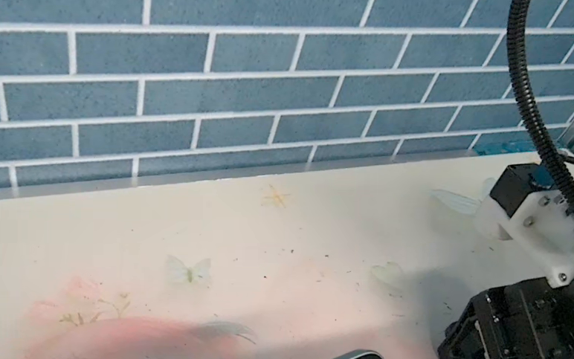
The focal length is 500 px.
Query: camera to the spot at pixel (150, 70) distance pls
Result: Roughly 0.479 m from the viewpoint.
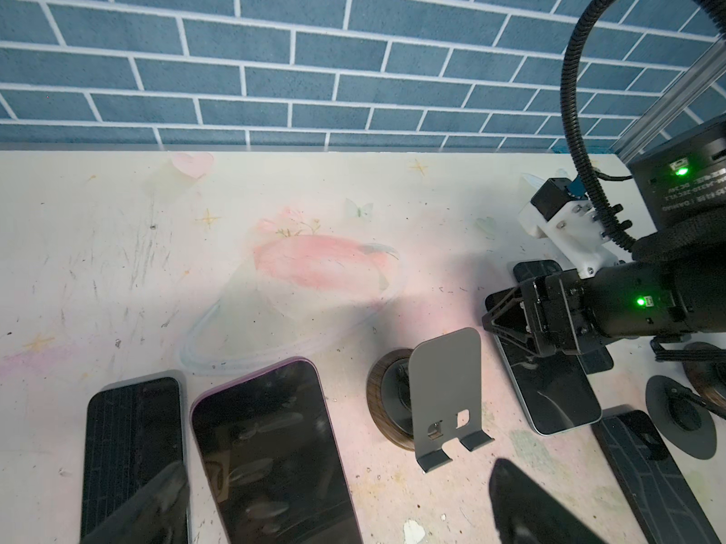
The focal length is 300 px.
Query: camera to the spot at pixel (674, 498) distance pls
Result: Roughly 0.317 m from the viewpoint.
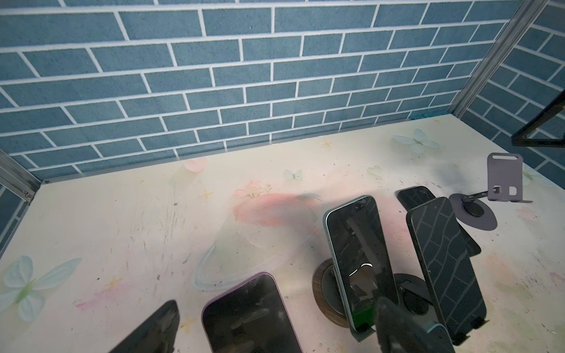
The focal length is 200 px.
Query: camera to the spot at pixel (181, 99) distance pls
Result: Roughly 0.420 m from the viewpoint.
